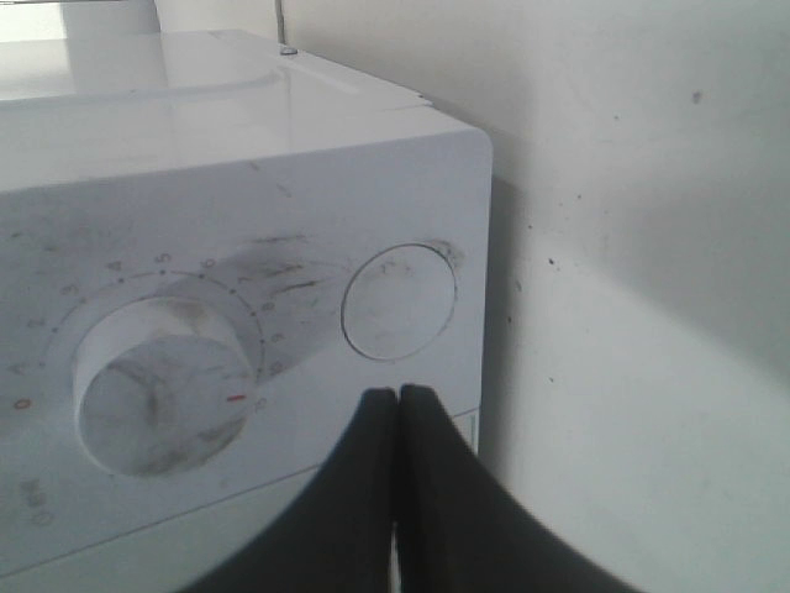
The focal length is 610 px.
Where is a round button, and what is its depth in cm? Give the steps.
Location: (399, 302)
Edges: (353, 347), (442, 258)
Size in the image = √((442 − 353)² + (347 − 258)²) = 126 px
Physical size ≈ 3.5 cm
Distance = focal length × physical size / size in the image = 610 × 3.5 / 126 = 16.9 cm
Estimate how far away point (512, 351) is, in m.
0.21
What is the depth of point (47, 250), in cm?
12.5
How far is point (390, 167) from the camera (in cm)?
15.4
